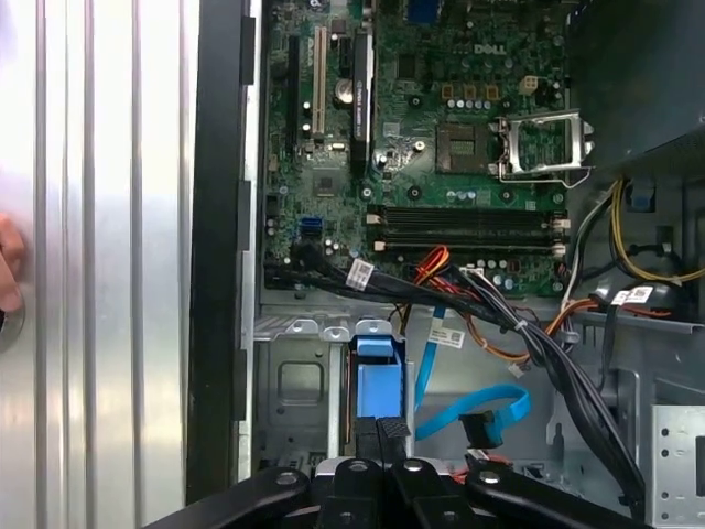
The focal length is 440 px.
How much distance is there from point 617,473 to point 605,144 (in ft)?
0.725

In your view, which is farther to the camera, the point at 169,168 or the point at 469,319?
the point at 169,168

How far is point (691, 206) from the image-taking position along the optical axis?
1.198 feet

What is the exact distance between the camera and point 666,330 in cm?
23.6

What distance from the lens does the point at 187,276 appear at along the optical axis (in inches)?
14.31

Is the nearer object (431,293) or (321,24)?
(431,293)

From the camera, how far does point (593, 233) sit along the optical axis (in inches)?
14.33

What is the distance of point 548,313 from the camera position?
359 mm

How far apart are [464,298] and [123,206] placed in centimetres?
28.4

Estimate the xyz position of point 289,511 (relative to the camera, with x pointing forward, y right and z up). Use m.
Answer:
(0.100, -0.014, -0.056)

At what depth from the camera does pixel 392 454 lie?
5.26 inches

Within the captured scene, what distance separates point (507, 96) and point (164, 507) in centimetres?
44.3

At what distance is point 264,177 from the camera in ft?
1.144

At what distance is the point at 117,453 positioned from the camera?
1.181ft

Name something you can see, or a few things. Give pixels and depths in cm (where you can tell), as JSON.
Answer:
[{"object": "blue carrier", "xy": [375, 375], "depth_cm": 20.9}, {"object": "silver cage wall", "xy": [291, 386], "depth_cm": 36.0}, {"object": "light-blue wire", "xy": [513, 414]}]

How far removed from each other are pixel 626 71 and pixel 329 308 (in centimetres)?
27.2

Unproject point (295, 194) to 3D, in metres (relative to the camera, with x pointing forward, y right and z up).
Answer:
(0.350, -0.043, 0.060)

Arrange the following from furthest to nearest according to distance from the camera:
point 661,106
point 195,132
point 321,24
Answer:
point 321,24 → point 661,106 → point 195,132
